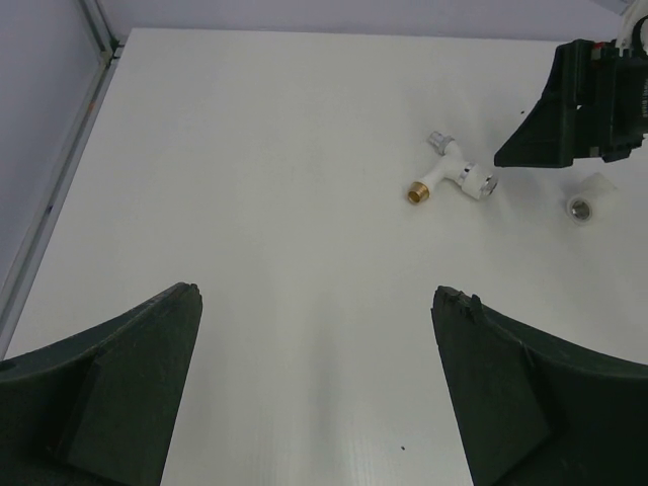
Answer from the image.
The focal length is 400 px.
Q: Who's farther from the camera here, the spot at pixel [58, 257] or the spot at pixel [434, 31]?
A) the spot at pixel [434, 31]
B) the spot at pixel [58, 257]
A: A)
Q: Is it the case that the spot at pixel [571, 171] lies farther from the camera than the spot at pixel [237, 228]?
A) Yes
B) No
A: A)
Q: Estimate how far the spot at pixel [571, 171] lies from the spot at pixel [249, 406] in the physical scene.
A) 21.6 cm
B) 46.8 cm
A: B)
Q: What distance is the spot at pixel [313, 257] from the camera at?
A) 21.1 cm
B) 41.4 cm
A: B)
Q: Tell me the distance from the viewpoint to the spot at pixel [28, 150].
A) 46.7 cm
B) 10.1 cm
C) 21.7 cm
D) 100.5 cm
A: A)
